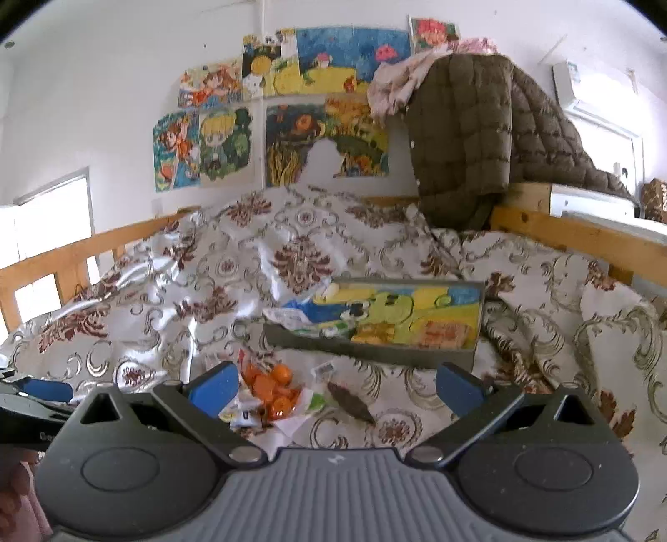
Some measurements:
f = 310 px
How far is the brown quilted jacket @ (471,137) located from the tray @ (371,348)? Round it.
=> Around 70 cm.
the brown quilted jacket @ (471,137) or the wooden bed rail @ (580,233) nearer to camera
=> The closer one is the wooden bed rail.
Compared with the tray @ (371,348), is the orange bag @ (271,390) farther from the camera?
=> No
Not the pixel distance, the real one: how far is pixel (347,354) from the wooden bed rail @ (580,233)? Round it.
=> Close to 49 cm.
